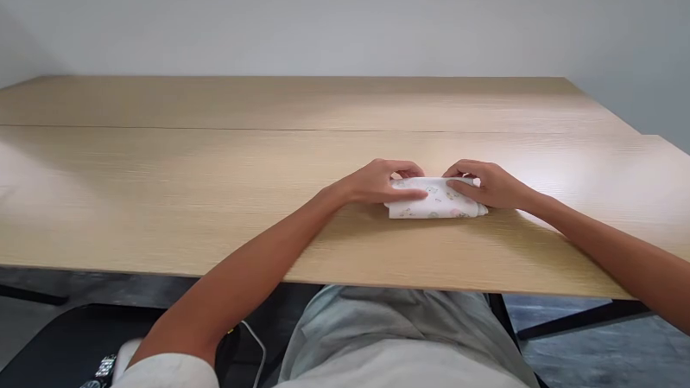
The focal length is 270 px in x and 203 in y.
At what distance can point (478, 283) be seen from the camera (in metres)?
0.33

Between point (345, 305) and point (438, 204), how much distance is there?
0.25 meters

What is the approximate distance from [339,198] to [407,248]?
0.13 metres

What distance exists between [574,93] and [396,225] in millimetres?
739

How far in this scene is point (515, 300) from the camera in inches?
40.44

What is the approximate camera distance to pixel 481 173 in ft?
1.17

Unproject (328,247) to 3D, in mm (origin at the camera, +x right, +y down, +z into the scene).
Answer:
(-19, 93, 383)

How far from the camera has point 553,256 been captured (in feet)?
1.09

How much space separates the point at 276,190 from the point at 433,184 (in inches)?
10.51

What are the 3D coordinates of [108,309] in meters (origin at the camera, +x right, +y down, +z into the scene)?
(-0.547, 0.347, 0.763)

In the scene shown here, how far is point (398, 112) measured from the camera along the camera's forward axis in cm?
61.7

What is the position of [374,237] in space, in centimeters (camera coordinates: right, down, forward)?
(4.2, 7.8, 38.2)

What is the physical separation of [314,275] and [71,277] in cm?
137.6

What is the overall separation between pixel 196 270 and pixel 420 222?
1.000ft

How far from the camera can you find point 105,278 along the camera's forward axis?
1.25 metres

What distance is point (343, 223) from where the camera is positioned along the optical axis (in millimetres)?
405

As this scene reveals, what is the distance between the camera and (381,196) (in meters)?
0.37

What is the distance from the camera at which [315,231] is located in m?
0.36
